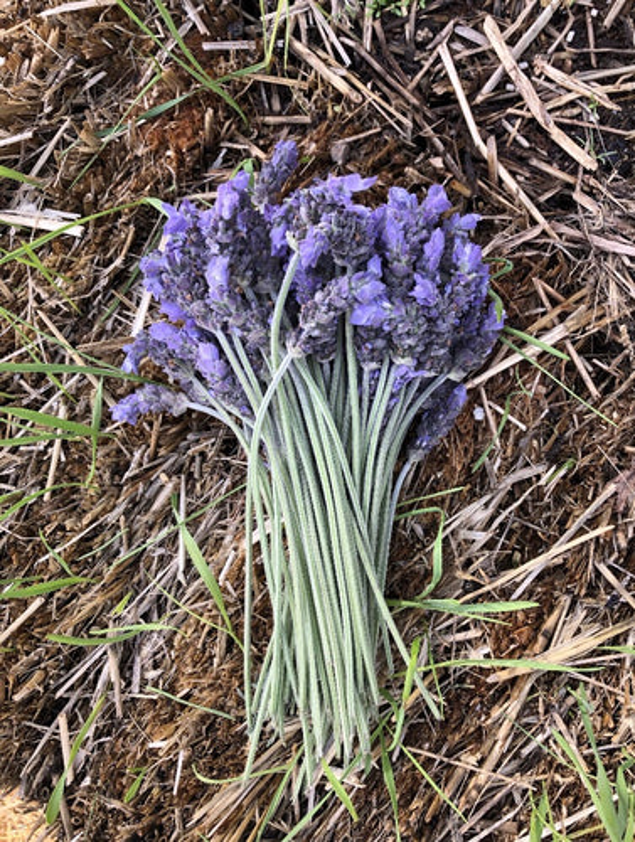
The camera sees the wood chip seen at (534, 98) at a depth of 526 mm.
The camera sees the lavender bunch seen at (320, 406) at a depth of 479 mm.
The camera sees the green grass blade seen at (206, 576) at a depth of 514 mm.
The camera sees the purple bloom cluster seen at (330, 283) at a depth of 468 mm.
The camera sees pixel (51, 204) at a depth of 561 mm.
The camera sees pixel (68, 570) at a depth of 544 mm.
